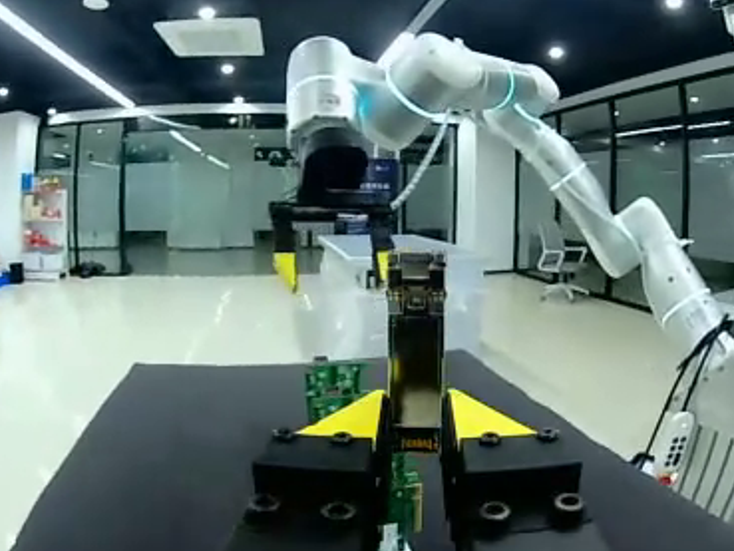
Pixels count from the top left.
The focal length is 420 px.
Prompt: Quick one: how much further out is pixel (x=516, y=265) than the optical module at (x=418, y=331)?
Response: 5.72 m

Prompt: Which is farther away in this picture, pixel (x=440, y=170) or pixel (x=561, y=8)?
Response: Pixel (x=440, y=170)

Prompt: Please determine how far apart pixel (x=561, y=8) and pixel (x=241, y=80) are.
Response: 3.75 m

